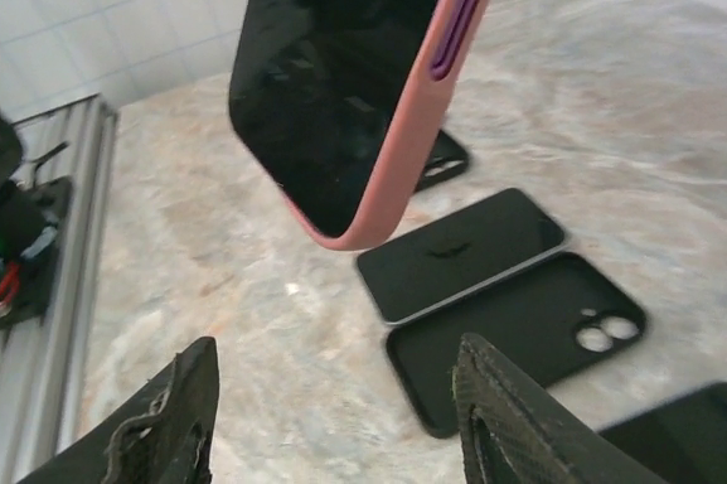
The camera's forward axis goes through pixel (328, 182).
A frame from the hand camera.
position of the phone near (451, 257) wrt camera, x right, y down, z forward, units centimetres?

[8.8, 5.4, 35.5]

